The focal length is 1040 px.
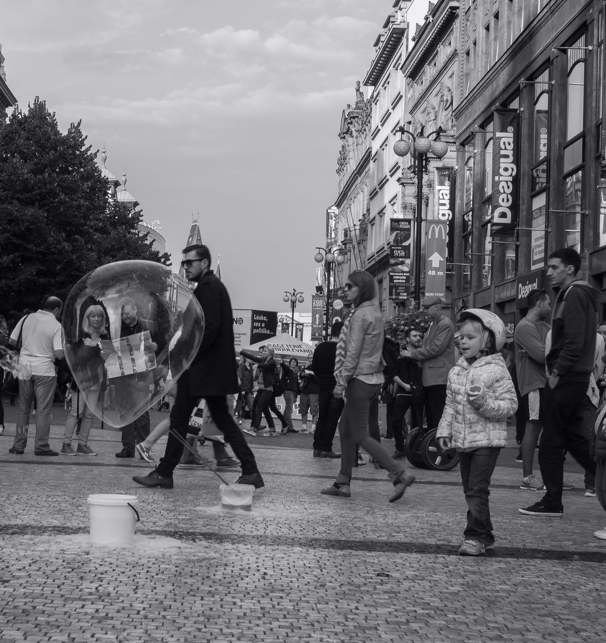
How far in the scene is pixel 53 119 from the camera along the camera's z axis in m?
40.9

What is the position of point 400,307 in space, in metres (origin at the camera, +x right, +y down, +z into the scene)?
(5.05, -0.73, 53.94)

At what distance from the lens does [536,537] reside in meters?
6.70

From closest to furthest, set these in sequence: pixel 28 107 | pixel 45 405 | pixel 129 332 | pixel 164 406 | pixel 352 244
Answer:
1. pixel 129 332
2. pixel 45 405
3. pixel 164 406
4. pixel 28 107
5. pixel 352 244

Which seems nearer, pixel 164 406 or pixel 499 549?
pixel 499 549

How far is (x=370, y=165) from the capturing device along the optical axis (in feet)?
244

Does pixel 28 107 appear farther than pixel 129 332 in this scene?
Yes

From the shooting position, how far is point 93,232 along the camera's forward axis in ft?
130

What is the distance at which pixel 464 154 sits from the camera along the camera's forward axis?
3938 centimetres

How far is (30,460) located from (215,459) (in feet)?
6.37

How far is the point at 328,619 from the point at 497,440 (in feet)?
7.15

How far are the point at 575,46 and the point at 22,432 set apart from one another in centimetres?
1974

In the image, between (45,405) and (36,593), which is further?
(45,405)

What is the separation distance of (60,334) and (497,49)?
2699cm

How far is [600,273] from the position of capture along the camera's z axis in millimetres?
23781

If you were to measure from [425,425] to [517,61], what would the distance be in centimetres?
2115

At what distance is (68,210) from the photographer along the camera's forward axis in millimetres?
38938

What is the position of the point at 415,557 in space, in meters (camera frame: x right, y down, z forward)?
(0.62, 1.31, 5.76)

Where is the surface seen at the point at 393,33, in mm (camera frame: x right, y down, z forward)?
(5470, -17341, 62625)

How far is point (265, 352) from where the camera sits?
77.5 ft

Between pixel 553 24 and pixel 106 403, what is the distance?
943 inches

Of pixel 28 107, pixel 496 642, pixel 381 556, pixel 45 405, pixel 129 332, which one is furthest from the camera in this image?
pixel 28 107

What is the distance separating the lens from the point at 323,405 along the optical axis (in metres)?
14.1
